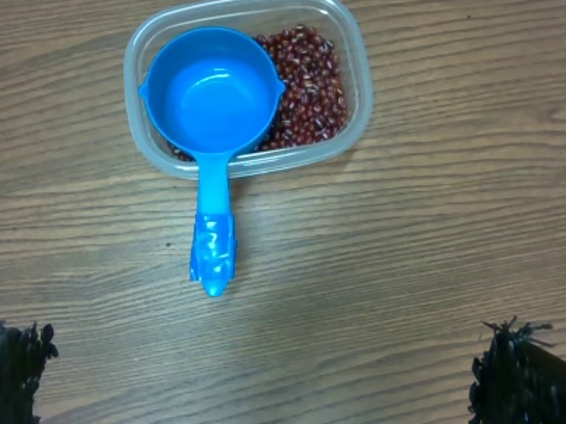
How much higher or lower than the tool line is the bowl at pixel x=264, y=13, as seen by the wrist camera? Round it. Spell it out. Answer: up five centimetres
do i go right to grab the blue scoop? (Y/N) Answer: N
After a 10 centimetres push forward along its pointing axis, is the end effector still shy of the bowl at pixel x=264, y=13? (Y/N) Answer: Y
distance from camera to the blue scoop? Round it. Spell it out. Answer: thirty-four centimetres
